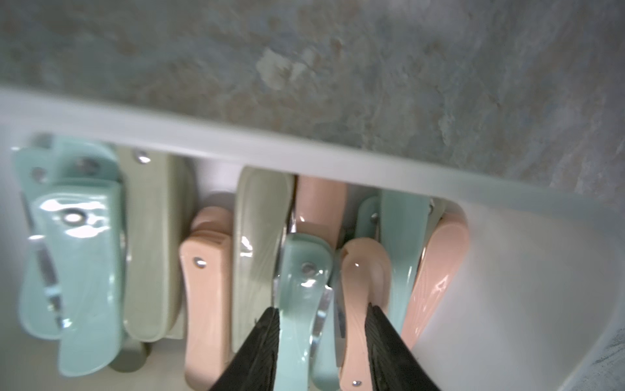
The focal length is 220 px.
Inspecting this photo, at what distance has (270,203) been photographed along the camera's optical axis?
3.46 inches

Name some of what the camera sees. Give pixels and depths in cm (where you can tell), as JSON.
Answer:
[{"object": "teal knife", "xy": [300, 287], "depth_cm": 9.0}, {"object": "pink knife", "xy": [358, 281]}]

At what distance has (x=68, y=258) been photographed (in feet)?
0.28

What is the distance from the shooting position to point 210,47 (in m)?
0.09

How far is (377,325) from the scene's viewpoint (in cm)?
8.1

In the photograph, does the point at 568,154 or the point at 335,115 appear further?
the point at 568,154

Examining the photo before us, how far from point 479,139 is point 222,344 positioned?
16.4 cm

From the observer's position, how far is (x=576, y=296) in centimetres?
8.2

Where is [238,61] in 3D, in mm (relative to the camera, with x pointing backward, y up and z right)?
(-90, 50, -32)

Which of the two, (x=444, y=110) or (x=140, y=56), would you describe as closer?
(x=140, y=56)

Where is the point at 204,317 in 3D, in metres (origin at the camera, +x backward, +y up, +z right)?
(-0.104, -0.055, -0.053)

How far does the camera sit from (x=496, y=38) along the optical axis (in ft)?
0.33

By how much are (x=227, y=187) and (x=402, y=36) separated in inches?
3.96

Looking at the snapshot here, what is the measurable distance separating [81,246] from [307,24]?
0.391ft

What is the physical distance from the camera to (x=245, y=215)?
8.9 cm

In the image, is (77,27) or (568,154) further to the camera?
(568,154)

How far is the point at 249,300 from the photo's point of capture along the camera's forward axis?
10.2 cm
